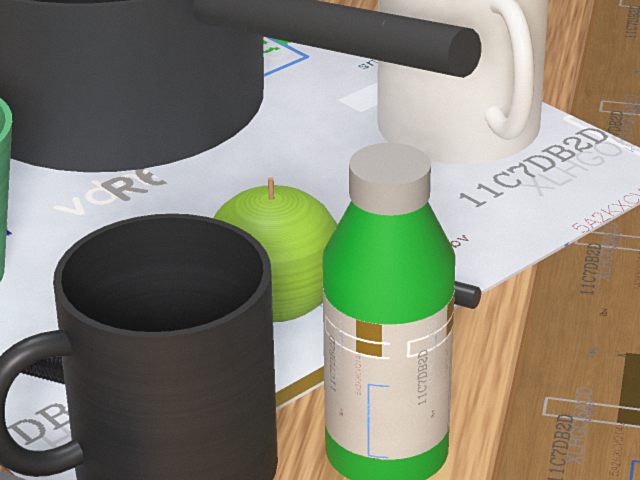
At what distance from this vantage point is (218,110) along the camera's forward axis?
2.974 feet

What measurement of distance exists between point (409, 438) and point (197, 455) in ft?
0.280

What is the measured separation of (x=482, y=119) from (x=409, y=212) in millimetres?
258

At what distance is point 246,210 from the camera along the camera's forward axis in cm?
76.0

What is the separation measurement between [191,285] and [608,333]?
1.690m

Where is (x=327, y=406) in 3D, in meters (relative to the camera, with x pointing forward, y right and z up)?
(0.694, 0.003, -0.066)

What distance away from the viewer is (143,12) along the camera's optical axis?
0.850 meters

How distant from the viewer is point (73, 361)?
0.648m

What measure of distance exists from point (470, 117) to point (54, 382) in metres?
0.262

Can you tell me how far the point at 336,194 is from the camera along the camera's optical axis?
2.873 feet

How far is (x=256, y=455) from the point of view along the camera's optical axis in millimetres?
675

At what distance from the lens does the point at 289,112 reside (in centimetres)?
94.6

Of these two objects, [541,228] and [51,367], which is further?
[541,228]

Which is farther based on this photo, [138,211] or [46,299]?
[138,211]

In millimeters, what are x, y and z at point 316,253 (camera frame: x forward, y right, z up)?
(756, -2, -6)

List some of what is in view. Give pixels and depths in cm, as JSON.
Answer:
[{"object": "bottle", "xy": [388, 322], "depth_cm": 65.0}]

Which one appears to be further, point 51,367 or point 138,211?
point 138,211

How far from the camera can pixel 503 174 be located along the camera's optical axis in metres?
0.890
